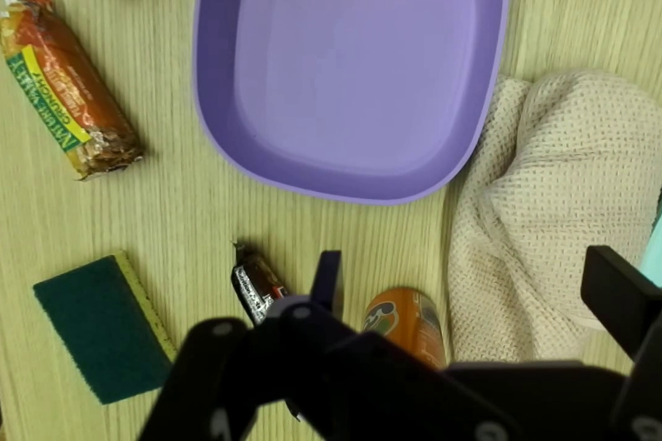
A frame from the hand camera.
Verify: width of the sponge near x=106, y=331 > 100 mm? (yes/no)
No
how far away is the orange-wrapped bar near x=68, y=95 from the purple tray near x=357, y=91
~187 mm
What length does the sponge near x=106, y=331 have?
~109 mm
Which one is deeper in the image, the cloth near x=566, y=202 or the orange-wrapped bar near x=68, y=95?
The orange-wrapped bar
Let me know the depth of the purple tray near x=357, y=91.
~302 mm
